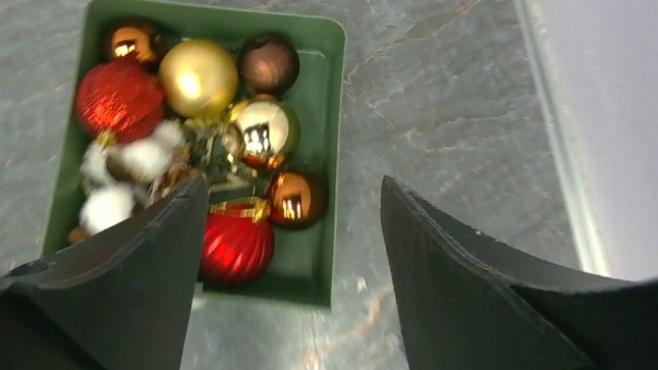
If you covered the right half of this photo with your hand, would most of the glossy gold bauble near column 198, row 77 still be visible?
yes

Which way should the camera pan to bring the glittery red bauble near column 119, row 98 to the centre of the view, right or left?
left

